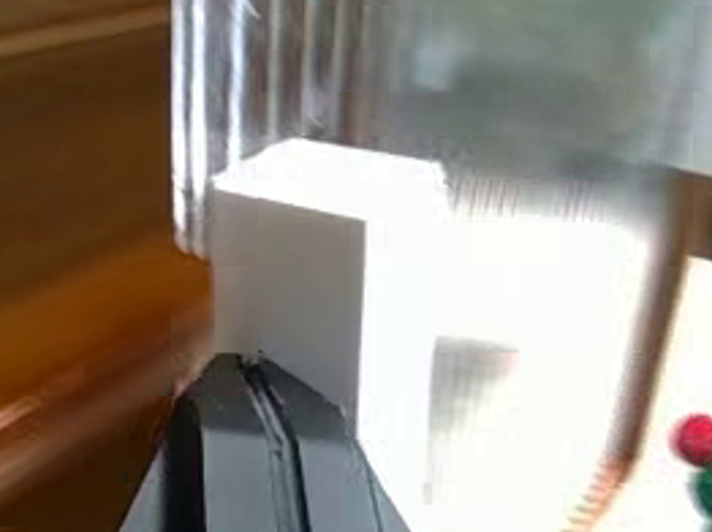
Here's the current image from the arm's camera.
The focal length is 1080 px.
<question>How far back is the spot at pixel (365,47) relative to the spot at pixel (275,441), as seen by the camera?</question>
<answer>Looks like 3.3 centimetres.</answer>
<question>Estimate the real-world distance between the spot at pixel (245,191) and the spot at pixel (197,61).</question>
<answer>About 1.4 centimetres.</answer>
<question>what depth is the spot at pixel (338,166) at</question>
<answer>Approximately 11.0 centimetres.</answer>
